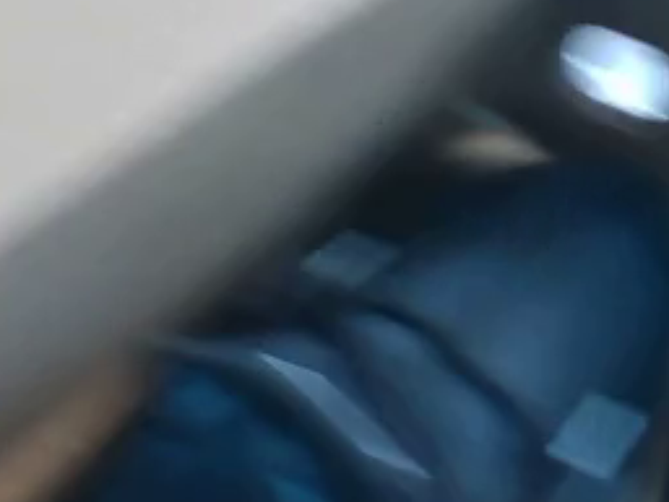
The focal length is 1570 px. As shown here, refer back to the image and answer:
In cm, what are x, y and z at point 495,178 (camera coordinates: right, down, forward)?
(3.9, -1.8, 39.0)

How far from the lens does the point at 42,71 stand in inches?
10.54

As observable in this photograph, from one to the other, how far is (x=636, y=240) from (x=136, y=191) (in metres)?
0.147

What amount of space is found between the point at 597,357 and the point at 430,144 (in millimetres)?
84

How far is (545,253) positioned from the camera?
0.359 meters

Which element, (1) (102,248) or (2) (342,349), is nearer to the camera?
(1) (102,248)

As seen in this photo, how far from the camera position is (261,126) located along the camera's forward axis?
0.294 meters

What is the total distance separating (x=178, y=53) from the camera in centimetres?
26.6

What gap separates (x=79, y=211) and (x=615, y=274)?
15.0 centimetres

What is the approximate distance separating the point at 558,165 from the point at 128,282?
0.439 feet

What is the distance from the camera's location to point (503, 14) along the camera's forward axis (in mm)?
372

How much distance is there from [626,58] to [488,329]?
0.102 metres

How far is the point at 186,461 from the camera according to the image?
0.279 m

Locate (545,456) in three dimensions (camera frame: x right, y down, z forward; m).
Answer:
(0.042, 0.041, 0.322)

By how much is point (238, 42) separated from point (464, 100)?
0.146 m

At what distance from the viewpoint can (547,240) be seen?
36.2 centimetres

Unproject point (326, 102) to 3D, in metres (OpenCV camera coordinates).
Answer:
(-0.001, -0.030, 0.314)

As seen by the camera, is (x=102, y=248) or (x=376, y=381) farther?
(x=376, y=381)

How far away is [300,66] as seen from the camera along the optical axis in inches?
11.32

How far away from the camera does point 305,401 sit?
280 millimetres
